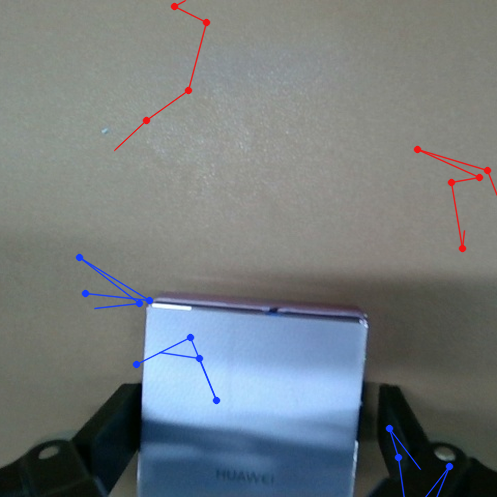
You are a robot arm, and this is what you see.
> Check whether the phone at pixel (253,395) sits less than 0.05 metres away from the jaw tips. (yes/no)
Yes
